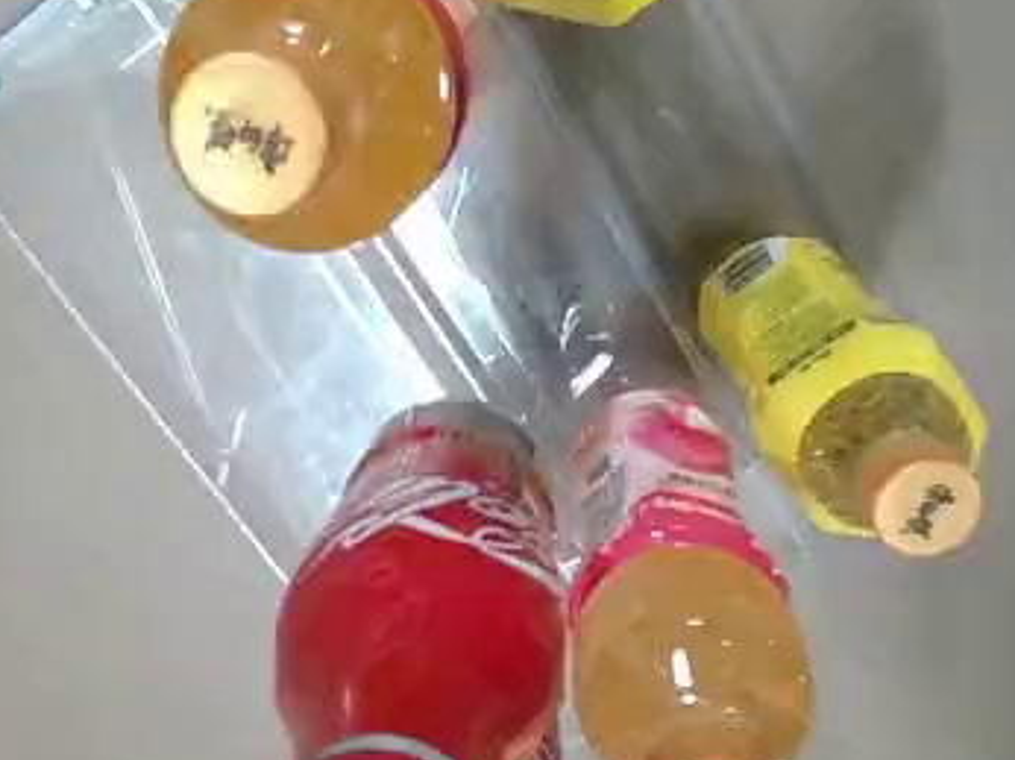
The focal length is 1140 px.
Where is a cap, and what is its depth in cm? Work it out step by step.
Pixel: (247, 130)
Edges: (247, 54), (247, 215)
Size in the image = 215 − 54 = 161 px
True size ≈ 2.8 cm
Depth = focal length × true size / size in the image = 1140 × 2.8 / 161 = 19.8 cm
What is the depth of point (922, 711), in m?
0.590
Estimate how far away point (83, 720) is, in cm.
64.2
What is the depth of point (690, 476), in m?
0.375
